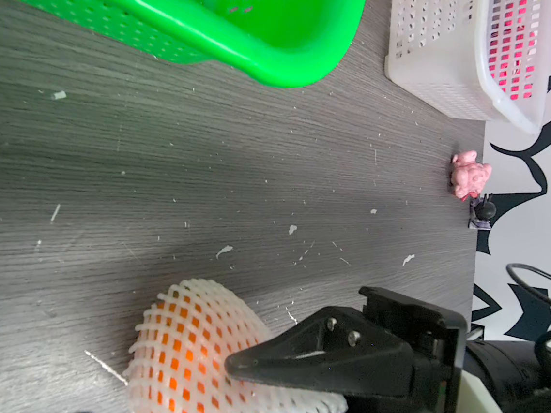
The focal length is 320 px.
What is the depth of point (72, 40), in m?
0.17
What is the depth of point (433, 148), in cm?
46.0
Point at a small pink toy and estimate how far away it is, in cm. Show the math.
Position in the image: (469, 173)
Opposite edges: (451, 175), (489, 175)
Size in the image = 489 - 451 = 38 px
Physical size ≈ 5.4 cm
Depth = focal length · physical size / size in the image = 320 · 5.4 / 38 = 45.5 cm
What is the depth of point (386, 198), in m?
0.39
